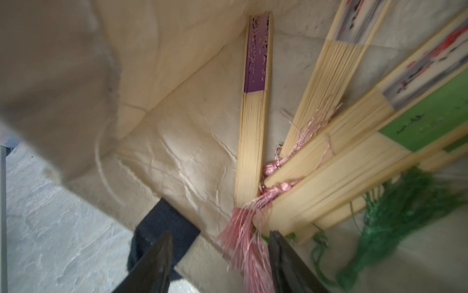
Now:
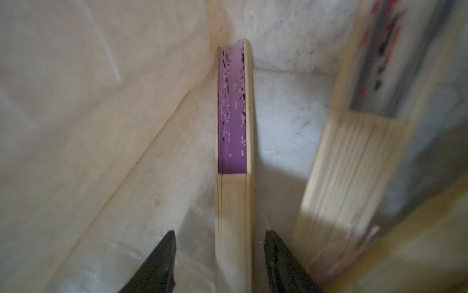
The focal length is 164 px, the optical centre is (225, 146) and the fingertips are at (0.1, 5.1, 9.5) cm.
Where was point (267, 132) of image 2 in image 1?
[279, 73]
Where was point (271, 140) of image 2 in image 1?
[282, 78]
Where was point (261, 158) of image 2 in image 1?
[274, 89]
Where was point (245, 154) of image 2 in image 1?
[264, 80]
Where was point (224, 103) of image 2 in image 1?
[251, 50]
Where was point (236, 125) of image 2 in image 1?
[259, 63]
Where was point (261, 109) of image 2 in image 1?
[276, 58]
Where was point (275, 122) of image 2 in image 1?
[286, 66]
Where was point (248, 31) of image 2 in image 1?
[275, 8]
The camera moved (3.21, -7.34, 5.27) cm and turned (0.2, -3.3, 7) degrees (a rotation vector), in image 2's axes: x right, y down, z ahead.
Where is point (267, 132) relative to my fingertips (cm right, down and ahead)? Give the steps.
Same point in image 1: (279, 73)
Lens distortion: small, but non-square pixels can throw off triangulation
Depth: about 12.7 cm
Right of the camera = (x - centre x) * depth / focal length = (267 - 225) * 12.7 / 164 = 3.3 cm
Down from the camera = (y - centre y) * depth / focal length = (132 - 146) * 12.7 / 164 = -1.1 cm
Offset = (right, down, depth) - fingertips = (3.3, -1.1, 12.7) - (0.1, 5.1, 9.5) = (3.2, -6.2, 3.2) cm
Between the fingers? no
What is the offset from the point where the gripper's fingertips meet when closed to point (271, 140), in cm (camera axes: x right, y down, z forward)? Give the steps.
Same point in image 1: (282, 78)
Lens distortion: small, but non-square pixels can throw off triangulation
Depth: about 12.4 cm
Right of the camera = (x - centre x) * depth / focal length = (271 - 225) * 12.4 / 164 = 3.5 cm
Down from the camera = (y - centre y) * depth / focal length = (140 - 146) * 12.4 / 164 = -0.5 cm
Offset = (right, down, depth) - fingertips = (3.5, -0.5, 12.4) - (0.1, 5.1, 9.5) = (3.4, -5.6, 2.9) cm
Between the fingers? no
